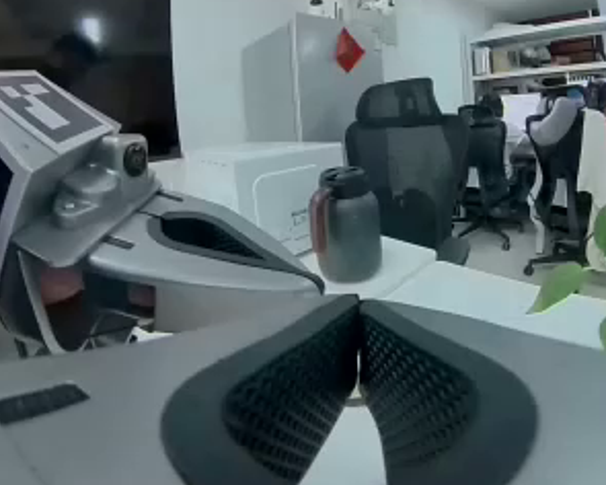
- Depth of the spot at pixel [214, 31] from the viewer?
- That's 1.304 m.
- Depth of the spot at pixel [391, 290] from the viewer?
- That's 0.597 m.
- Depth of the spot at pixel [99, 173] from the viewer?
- That's 0.143 m.
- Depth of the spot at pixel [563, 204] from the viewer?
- That's 1.329 m.
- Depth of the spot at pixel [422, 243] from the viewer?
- That's 1.062 m.
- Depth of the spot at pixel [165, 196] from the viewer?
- That's 0.185 m.
